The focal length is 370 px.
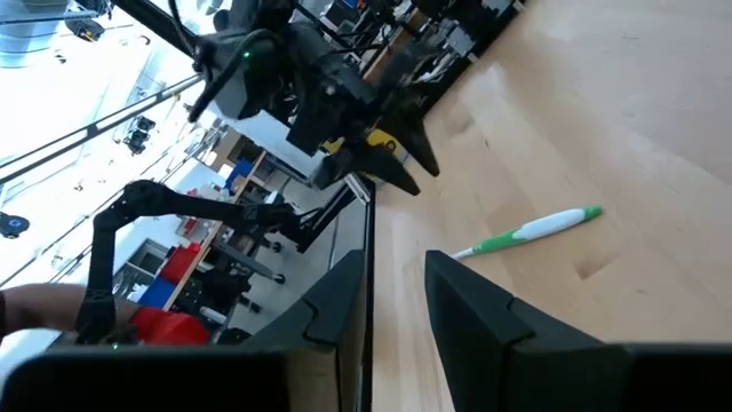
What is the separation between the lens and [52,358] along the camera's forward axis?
0.112ft

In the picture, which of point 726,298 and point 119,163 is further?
point 119,163

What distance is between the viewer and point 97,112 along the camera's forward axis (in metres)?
4.459

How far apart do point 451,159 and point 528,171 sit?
17.1 cm

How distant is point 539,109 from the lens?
0.412 metres

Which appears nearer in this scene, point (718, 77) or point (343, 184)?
point (718, 77)

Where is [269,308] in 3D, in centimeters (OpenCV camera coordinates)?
(-103.2, 114.8, 404.0)

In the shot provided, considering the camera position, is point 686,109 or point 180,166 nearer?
point 686,109

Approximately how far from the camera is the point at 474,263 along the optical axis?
356mm

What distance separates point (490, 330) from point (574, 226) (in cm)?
25.8

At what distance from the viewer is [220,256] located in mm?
4389

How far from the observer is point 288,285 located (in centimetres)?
419.4

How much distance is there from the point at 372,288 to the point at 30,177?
502.6 centimetres

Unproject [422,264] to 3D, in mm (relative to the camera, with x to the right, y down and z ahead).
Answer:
(69, 72, 434)

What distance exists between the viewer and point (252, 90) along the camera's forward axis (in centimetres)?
32.1

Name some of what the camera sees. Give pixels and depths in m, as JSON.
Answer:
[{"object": "toothbrush", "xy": [534, 232], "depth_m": 0.308}]

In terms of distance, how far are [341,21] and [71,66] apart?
9.482 ft

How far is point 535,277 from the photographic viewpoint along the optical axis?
11.19 inches
